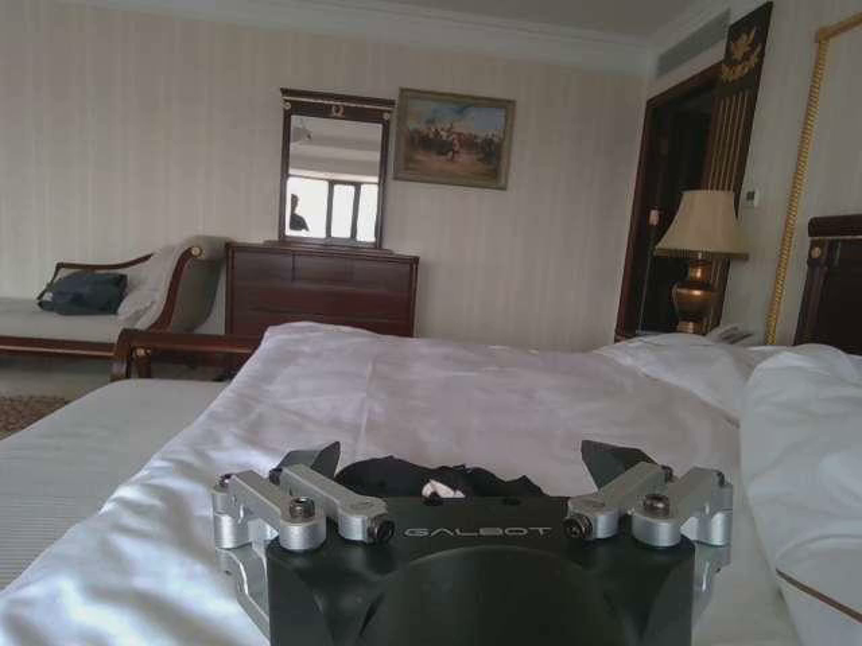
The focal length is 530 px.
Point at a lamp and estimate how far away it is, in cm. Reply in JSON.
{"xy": [705, 234], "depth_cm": 250.3}
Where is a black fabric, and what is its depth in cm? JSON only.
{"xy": [82, 292], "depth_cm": 305.3}
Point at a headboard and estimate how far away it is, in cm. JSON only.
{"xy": [830, 312], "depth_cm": 208.0}
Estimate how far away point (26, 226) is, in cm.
348.4
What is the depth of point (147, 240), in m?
3.573
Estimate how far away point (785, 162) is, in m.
2.415
